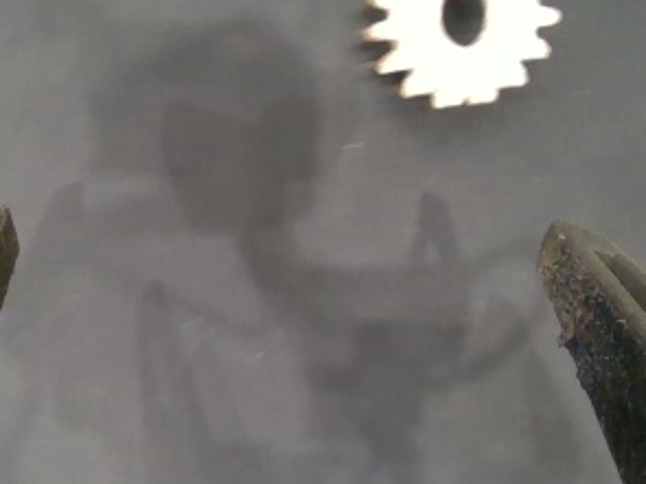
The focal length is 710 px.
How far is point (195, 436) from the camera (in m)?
0.217
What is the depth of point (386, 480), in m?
0.224
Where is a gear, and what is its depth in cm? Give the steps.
Position in the image: (465, 20)
Opposite edges: (387, 16), (542, 6)
Size in the image = √((542 - 387)² + (16 - 6)²) = 155 px
Real size ≈ 3.7 cm
Distance from the camera = focal length · real size / size in the image = 710 · 3.7 / 155 = 16.9 cm
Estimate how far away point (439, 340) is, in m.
0.214
